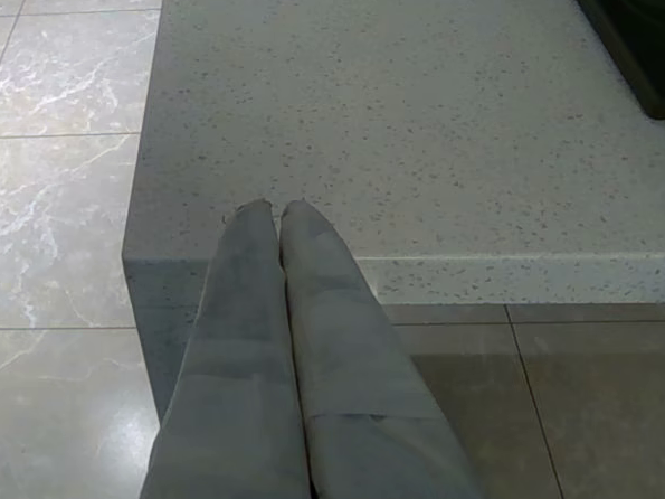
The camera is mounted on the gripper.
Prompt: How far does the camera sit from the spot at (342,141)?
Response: approx. 45.6 cm

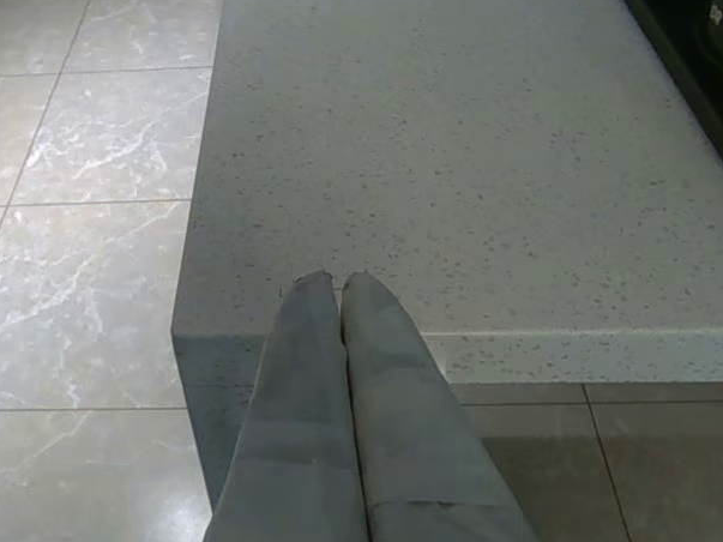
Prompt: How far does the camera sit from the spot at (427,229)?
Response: approx. 44.6 cm

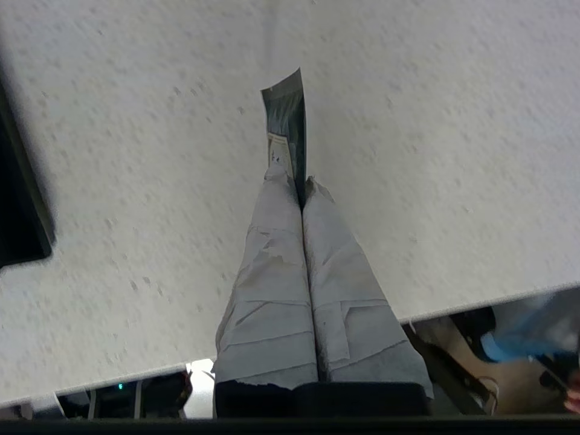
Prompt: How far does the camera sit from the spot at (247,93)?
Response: approx. 20.1 cm

